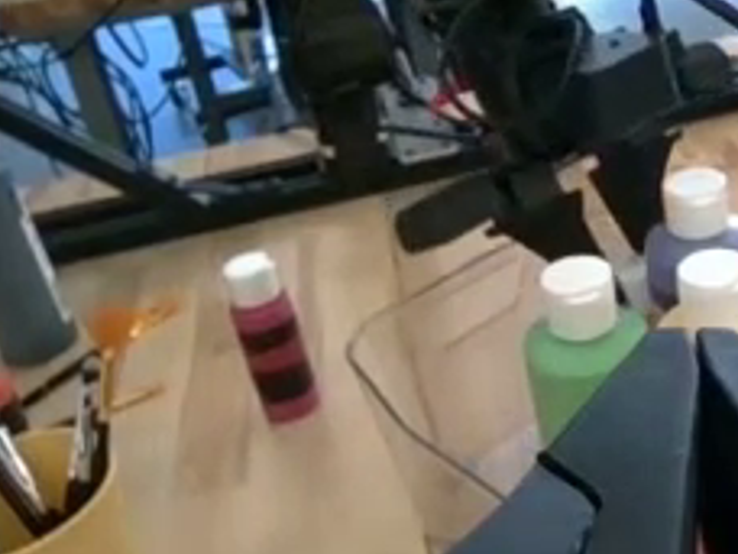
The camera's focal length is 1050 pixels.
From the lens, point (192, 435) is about 65.9cm away.
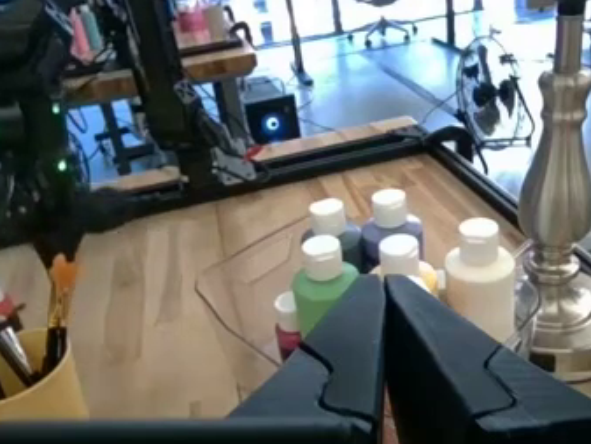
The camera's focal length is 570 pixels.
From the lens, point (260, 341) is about 58.0cm away.
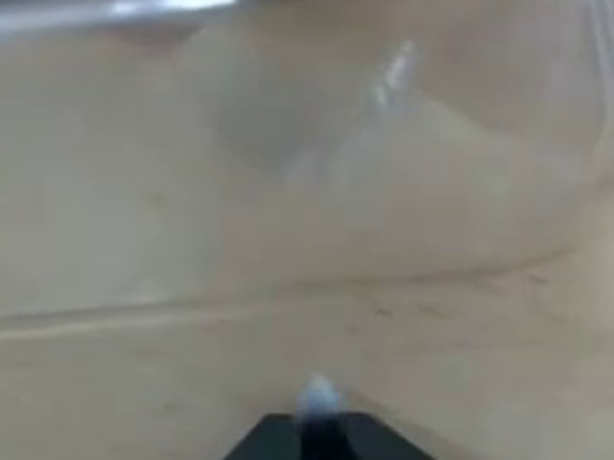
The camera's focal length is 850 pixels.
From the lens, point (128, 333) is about 11.4cm away.
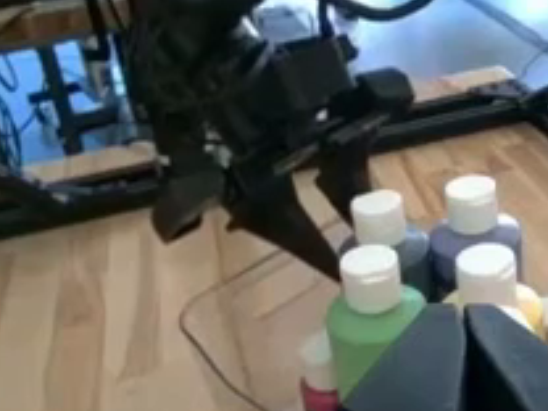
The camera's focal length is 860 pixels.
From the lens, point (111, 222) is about 87.5cm away.
